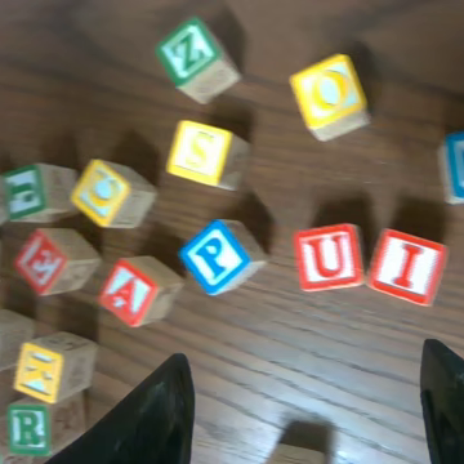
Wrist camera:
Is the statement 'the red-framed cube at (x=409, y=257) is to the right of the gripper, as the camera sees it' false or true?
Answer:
true
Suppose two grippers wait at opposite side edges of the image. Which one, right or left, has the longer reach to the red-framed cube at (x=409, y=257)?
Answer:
left
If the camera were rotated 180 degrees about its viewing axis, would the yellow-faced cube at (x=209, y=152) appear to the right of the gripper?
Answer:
yes
